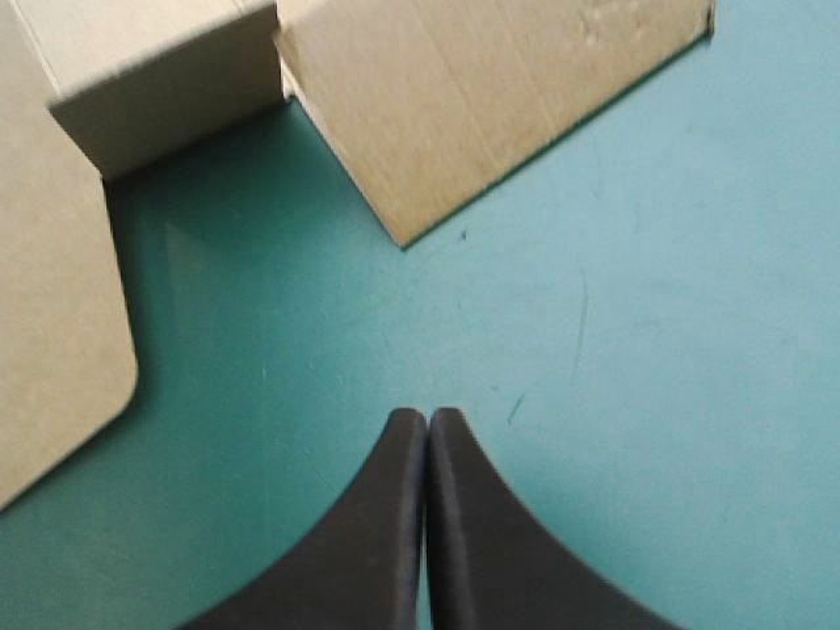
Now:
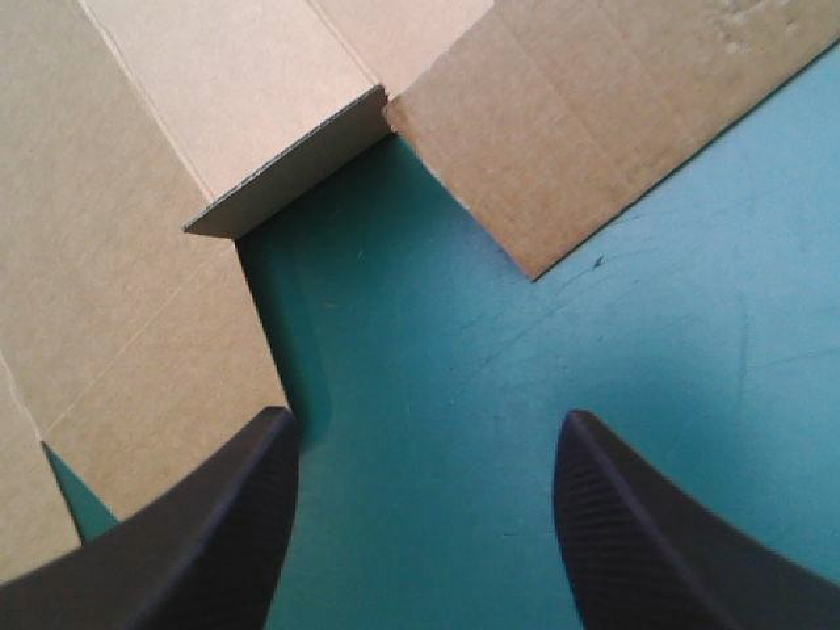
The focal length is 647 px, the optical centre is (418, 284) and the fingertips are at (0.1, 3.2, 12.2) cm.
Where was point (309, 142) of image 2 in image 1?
[197, 46]
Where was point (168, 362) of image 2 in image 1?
[6, 310]
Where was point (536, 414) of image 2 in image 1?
[391, 378]
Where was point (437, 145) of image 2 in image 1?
[323, 84]
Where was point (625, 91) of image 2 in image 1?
[498, 64]
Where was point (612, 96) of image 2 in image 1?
[486, 67]
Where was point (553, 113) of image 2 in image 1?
[433, 73]
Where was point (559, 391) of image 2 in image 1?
[415, 356]
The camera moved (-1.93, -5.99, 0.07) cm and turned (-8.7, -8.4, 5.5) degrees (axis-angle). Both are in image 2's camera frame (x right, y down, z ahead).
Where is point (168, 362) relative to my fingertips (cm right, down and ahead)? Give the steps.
In image 1: (6, 310)
Lens distortion: small
Without the rotation = (6, 310) rotated by (8.7, 8.4, -5.5) degrees = (128, 245)
Shift in y = 245 - 362 = -117 px
Pixels from centre = 245 - 284 = -39 px
Depth = (focal length * move down - pixels from centre * move ahead) / shift = (647 * (-5.99) - (-39) * 0.07) / (-117) = (-3875.53 - (-2.73)) / (-117) = -3872.8 / (-117) = 33.1 cm
Right of the camera = (x - centre x) * depth / focal length = (168 - 418) * 33.1 / 647 = -12.8 cm
Down from the camera = (y - centre y) * depth / focal length = (362 - 284) * 33.1 / 647 = 4.0 cm
From the fingertips = (right, down, depth) - fingertips = (-12.8, 4.0, 33.1) - (0.1, 3.2, 12.2) = (-12.9, 0.8, 20.9) cm
Would closing now pinch that exact spot? no
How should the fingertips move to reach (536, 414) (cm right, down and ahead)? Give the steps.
In image 1: (391, 378)
Lens distortion: small
Without the rotation = (391, 378) rotated by (8.7, 8.4, -5.5) degrees = (490, 277)
Shift in y = 277 - 414 = -137 px
Pixels from centre = 277 - 284 = -7 px
Depth = (focal length * move down - pixels from centre * move ahead) / shift = (647 * (-5.99) - (-7) * 0.07) / (-137) = (-3875.53 - (-0.49)) / (-137) = -3875.04 / (-137) = 28.3 cm
Right of the camera = (x - centre x) * depth / focal length = (536 - 418) * 28.3 / 647 = 5.2 cm
Down from the camera = (y - centre y) * depth / focal length = (414 - 284) * 28.3 / 647 = 5.7 cm
From the fingertips = (right, down, depth) - fingertips = (5.2, 5.7, 28.3) - (0.1, 3.2, 12.2) = (5.1, 2.5, 16.1) cm
Would closing now pinch that exact spot? no
